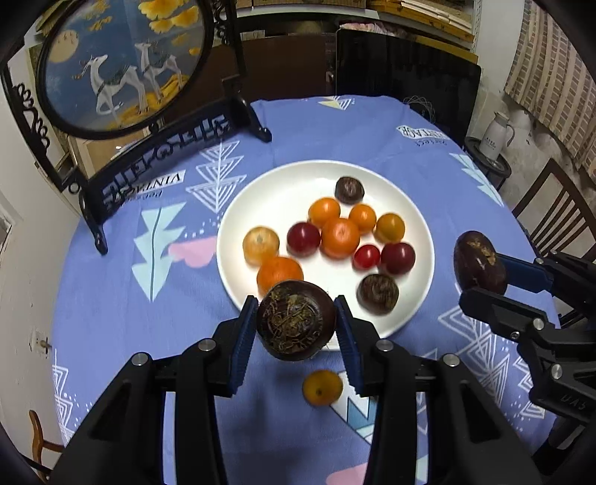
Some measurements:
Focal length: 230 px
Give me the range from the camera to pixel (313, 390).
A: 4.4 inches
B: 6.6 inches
B
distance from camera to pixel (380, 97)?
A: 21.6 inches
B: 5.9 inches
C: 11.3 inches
A
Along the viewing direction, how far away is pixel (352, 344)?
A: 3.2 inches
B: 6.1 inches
A
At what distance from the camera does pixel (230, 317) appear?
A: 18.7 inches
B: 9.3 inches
B
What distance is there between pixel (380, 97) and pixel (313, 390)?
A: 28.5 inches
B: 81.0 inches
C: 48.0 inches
A
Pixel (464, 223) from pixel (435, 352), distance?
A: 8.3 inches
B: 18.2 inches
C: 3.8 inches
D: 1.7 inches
A
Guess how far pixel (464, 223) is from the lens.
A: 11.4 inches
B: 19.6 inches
A
